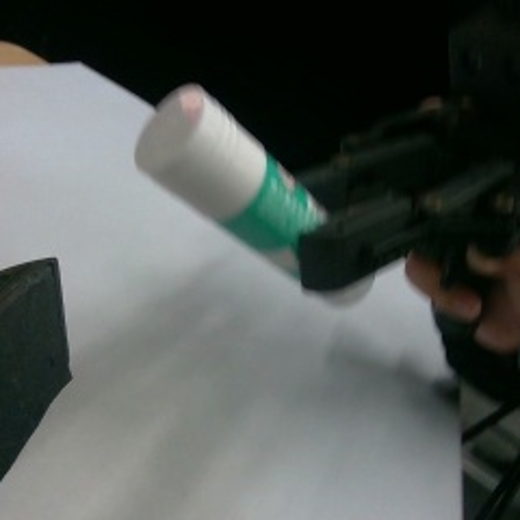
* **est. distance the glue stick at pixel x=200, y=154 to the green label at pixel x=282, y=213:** 3 centimeters
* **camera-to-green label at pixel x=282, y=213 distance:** 14 centimeters
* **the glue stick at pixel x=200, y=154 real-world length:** 6 centimeters
